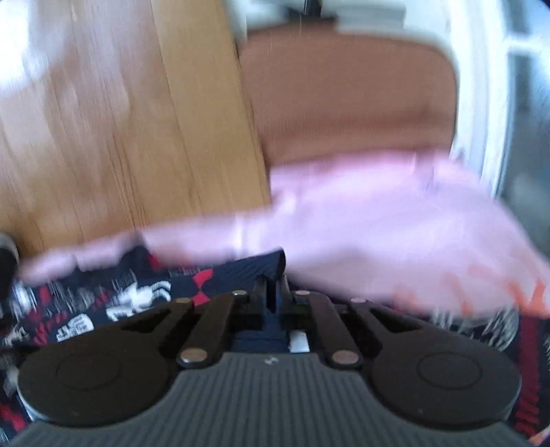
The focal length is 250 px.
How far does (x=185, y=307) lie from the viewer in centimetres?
8.6

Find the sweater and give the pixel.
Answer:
(138, 296)

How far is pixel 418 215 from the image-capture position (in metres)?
0.250

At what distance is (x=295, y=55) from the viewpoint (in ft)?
0.821

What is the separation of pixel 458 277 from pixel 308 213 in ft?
0.587

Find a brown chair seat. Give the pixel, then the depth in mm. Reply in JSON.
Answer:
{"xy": [343, 103], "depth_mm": 283}

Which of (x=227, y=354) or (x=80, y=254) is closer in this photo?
(x=227, y=354)

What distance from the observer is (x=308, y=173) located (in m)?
0.333

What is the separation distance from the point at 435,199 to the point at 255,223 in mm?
226

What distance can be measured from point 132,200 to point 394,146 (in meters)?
0.389

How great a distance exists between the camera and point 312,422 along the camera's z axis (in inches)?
1.58

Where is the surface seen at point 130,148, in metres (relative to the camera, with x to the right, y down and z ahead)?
(-0.184, -0.125, 0.309)

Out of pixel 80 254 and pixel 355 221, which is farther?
pixel 80 254

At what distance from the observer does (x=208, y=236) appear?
1.051ft

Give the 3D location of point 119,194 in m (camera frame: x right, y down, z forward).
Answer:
(-0.218, -0.068, 0.348)

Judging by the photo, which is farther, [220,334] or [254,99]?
[254,99]

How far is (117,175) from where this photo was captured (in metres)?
0.330

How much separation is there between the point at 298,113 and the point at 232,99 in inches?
3.30

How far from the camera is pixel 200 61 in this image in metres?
0.252
